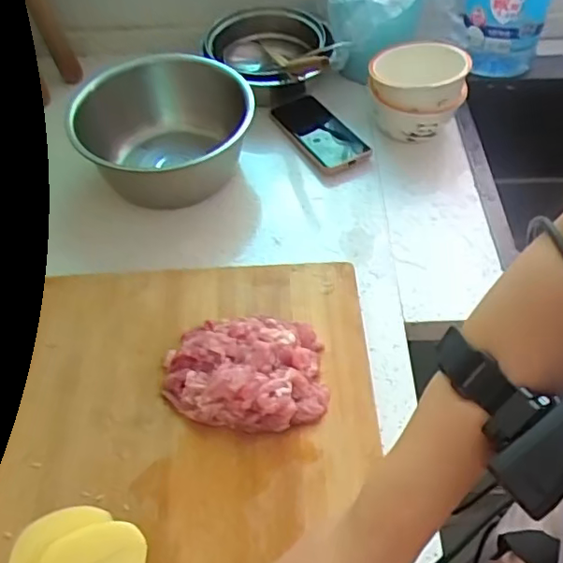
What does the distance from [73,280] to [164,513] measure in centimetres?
28.2

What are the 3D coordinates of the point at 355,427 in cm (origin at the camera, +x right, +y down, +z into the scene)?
(6.9, 13.6, 53.0)

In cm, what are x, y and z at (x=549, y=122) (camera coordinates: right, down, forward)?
(42.6, -25.3, 90.6)

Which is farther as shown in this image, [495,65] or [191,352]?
[495,65]

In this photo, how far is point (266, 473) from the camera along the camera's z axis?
1.660 feet

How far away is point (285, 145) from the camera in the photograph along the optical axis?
81.6 cm

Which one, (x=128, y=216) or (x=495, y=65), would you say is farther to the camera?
(x=495, y=65)

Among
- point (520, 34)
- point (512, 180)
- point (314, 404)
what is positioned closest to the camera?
point (314, 404)

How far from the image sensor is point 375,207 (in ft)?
2.380

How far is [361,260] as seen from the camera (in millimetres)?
679

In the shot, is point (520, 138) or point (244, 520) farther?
point (520, 138)

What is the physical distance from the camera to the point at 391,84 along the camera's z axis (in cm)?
71.2

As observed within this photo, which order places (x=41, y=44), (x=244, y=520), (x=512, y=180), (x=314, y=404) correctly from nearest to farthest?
(x=244, y=520)
(x=314, y=404)
(x=41, y=44)
(x=512, y=180)

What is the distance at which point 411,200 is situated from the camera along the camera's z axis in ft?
2.405

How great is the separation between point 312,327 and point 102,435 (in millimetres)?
230

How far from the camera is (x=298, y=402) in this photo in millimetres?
532

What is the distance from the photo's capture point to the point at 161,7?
86.4 centimetres

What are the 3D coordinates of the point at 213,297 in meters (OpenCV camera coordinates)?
(-0.074, 0.018, 0.623)

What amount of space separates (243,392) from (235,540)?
122 millimetres

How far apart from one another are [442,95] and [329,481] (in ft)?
1.600

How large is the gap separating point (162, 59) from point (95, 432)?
467 mm

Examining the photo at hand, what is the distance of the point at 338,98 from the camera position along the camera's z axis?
84.3 centimetres

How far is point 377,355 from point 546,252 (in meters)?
0.303
